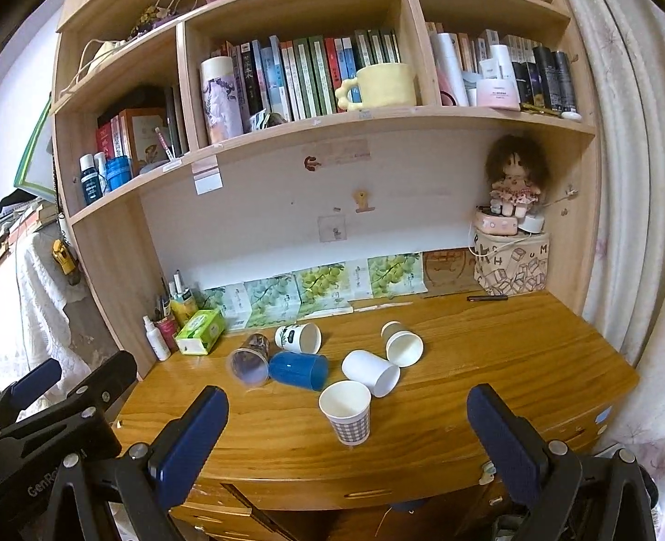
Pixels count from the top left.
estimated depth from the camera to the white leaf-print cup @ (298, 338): 56.4 centimetres
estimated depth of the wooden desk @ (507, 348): 48.6 centimetres
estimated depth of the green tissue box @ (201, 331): 65.8 centimetres
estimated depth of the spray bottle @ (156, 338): 65.5 centimetres
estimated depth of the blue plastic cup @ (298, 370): 48.3 centimetres
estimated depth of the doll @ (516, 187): 59.1 centimetres
